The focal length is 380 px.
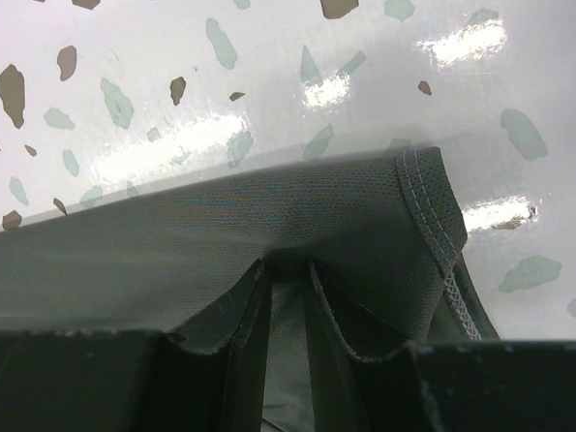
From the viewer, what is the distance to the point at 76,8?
0.14 metres

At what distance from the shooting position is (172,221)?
0.501 feet

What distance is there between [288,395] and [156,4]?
0.545ft

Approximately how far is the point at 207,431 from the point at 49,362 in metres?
0.03

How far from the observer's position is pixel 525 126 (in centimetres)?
12.0

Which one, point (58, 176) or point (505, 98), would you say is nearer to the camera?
point (505, 98)

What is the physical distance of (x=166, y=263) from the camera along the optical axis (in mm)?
162

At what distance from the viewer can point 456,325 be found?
139mm

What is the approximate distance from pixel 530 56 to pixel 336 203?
74 millimetres

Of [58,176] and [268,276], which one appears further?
[58,176]

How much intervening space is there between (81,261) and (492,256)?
0.17 meters

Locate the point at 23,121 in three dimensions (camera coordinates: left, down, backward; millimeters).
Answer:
(114, -41, -163)

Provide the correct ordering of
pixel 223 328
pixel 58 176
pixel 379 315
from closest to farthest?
pixel 223 328 → pixel 379 315 → pixel 58 176

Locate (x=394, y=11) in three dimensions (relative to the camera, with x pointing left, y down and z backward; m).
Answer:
(-0.033, -0.064, -0.119)

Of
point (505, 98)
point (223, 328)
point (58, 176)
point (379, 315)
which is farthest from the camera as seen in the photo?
point (58, 176)

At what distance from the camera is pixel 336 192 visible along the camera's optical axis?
0.13 m

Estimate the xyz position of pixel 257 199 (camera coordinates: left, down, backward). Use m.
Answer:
(0.011, -0.006, -0.139)

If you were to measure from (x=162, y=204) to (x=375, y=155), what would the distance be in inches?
3.39

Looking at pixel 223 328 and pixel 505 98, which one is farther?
pixel 505 98

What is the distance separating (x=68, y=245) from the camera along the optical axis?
171mm

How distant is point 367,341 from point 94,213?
0.14 metres

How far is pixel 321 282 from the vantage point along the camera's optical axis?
11.5 cm

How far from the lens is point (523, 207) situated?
127mm
